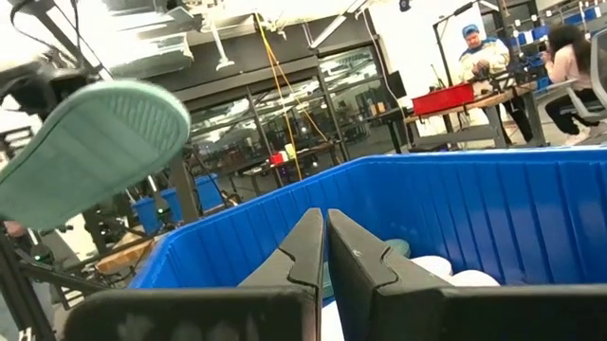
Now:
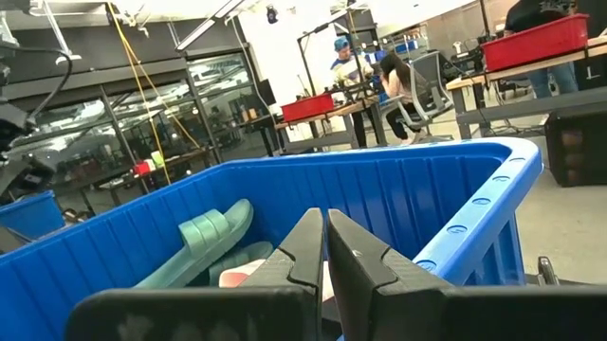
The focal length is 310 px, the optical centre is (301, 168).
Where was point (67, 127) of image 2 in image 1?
[221, 122]
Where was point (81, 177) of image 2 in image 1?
[228, 164]
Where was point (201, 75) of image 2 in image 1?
[330, 71]
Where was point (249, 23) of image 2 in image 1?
[380, 14]
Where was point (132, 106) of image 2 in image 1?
[269, 103]
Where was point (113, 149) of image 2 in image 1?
[253, 141]
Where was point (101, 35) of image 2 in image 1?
[249, 42]
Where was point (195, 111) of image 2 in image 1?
[324, 106]
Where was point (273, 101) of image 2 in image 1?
[403, 94]
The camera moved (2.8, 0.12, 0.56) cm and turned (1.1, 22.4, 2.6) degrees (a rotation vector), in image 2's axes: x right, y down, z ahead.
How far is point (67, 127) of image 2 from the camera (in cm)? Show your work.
Match in image 1: (221, 122)
Lens distortion: small
Without the rotation = (221, 122) rotated by (-1.1, -22.4, -2.6) degrees = (66, 127)
Parallax in x = 66 - 67 = -1 px, too small to triangulate
Estimated depth ≈ 412.8 cm
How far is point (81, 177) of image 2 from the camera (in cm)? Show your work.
Match in image 1: (228, 164)
Lens distortion: small
Without the rotation = (228, 164) rotated by (-1.1, -22.4, -2.6) degrees = (79, 177)
Parallax in x = 79 - 81 = -2 px, too small to triangulate
Estimated depth ≈ 410.6 cm
